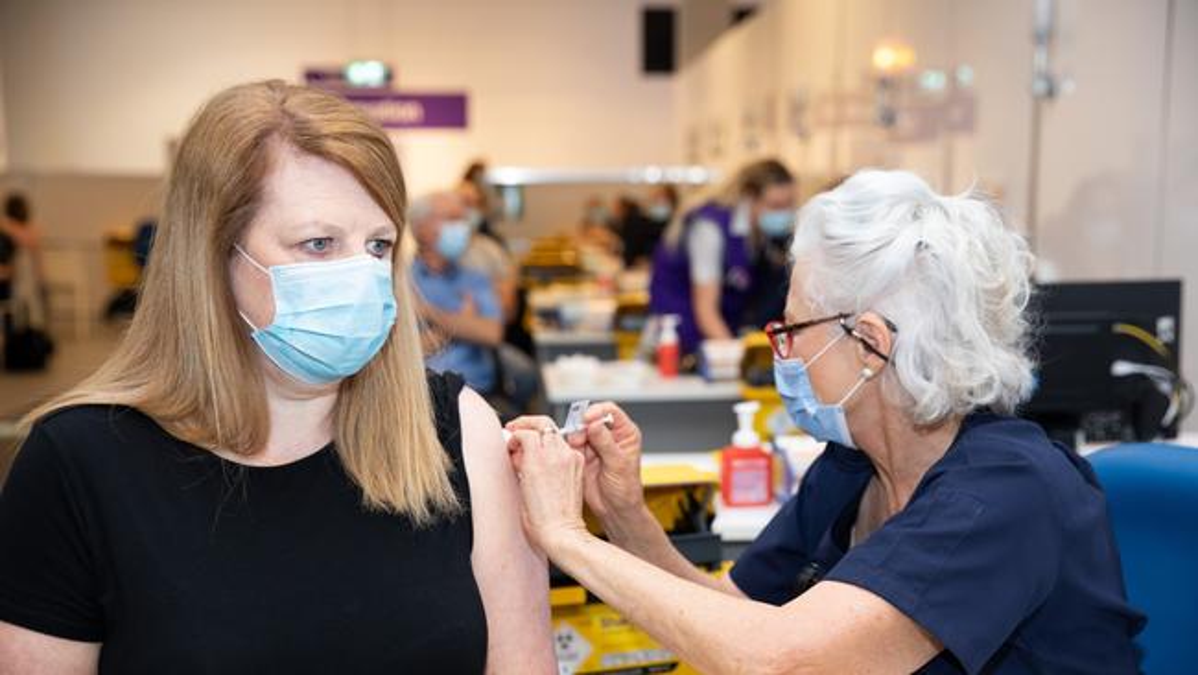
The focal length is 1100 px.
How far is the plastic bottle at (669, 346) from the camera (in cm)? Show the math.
Opposite edges: (667, 314), (667, 377)
True size: about 23.6 cm
Size in pixels = 377 - 314 = 63 px
Depth = focal length * true size / size in pixels = 1100 * 23.6 / 63 = 412.1 cm
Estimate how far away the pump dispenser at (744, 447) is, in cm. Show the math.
Opposite edges: (743, 401), (747, 506)
True size: about 23.1 cm
Size in pixels = sqrt((747 - 743)^2 + (506 - 401)^2) = 105 px
Depth = focal length * true size / size in pixels = 1100 * 23.1 / 105 = 242.0 cm
